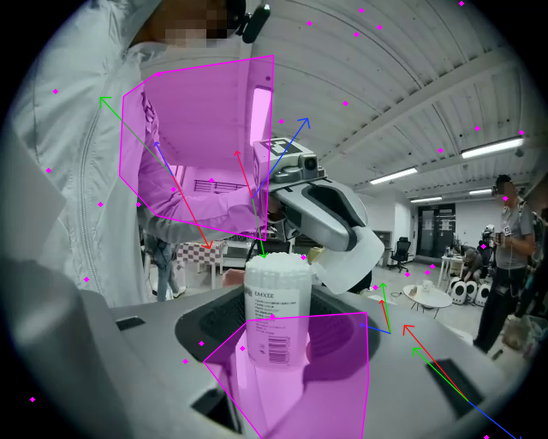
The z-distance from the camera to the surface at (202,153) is 3.35 m.
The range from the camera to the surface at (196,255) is 1.96 m.
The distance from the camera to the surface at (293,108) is 1.66 m.
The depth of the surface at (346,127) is 1.81 m.
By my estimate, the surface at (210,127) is 2.26 m from the camera.
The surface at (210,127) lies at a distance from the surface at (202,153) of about 1.36 m.
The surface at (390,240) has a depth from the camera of 3.94 m.
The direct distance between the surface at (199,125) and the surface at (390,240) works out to 6.80 m.
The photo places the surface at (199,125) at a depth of 2.17 m.
